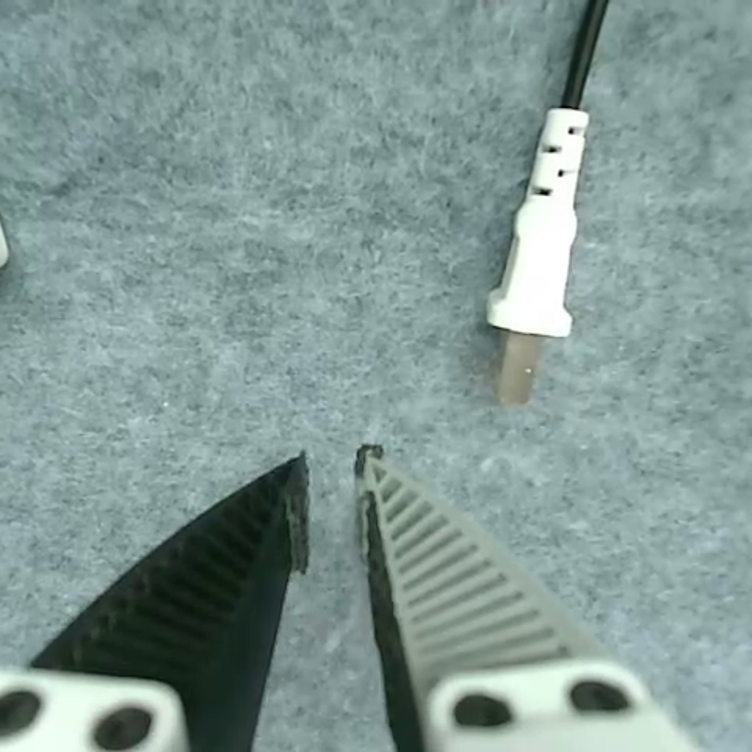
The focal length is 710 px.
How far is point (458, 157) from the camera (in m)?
0.13
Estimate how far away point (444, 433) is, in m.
0.16
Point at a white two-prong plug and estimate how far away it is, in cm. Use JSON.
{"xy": [527, 309], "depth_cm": 12.3}
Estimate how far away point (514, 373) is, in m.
0.13
